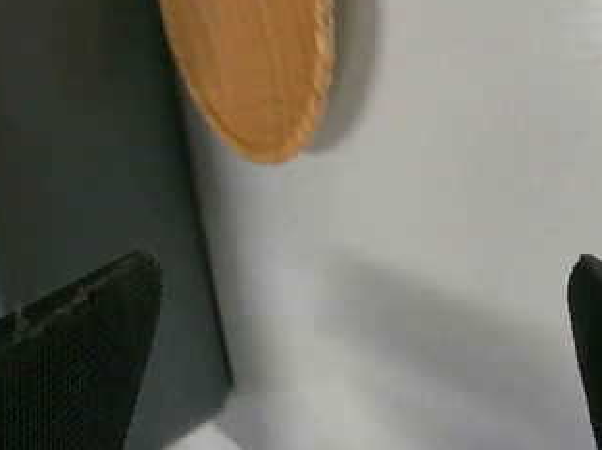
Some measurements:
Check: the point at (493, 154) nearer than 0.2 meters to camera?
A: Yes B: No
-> B
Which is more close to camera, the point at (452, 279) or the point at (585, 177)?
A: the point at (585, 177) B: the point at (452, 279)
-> A
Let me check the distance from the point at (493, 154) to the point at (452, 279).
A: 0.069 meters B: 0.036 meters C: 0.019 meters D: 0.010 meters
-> A
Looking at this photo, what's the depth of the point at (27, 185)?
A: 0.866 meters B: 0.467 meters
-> B
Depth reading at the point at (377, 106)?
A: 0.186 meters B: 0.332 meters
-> B
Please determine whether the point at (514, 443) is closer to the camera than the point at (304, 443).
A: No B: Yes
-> B
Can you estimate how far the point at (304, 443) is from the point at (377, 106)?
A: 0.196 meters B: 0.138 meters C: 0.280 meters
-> C
